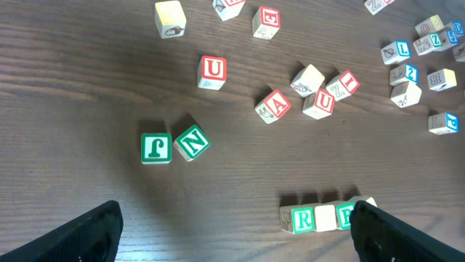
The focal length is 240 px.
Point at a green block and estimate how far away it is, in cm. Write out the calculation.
Pixel: (192, 142)
Endpoints: (180, 153), (203, 133)
Size in pixels = √((203 − 180)² + (153 − 133)²) = 30 px
True size ≈ 3.4 cm
Distance = focal length × true size ÷ size in pixels = 240 × 3.4 ÷ 30 = 27.2 cm
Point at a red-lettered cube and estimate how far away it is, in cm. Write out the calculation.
Pixel: (212, 71)
Endpoints: (212, 57), (212, 89)
Size in pixels = 89 − 57 = 32 px
True size ≈ 3.9 cm
Distance = focal length × true size ÷ size in pixels = 240 × 3.9 ÷ 32 = 29.2 cm
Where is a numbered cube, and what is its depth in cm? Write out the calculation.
Pixel: (267, 19)
Endpoints: (253, 20), (280, 26)
Size in pixels = √((280 − 253)² + (26 − 20)²) = 28 px
True size ≈ 4.0 cm
Distance = focal length × true size ÷ size in pixels = 240 × 4.0 ÷ 28 = 34.3 cm
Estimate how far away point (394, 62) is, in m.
0.438
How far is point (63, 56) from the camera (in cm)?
26.4
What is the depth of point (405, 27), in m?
0.480
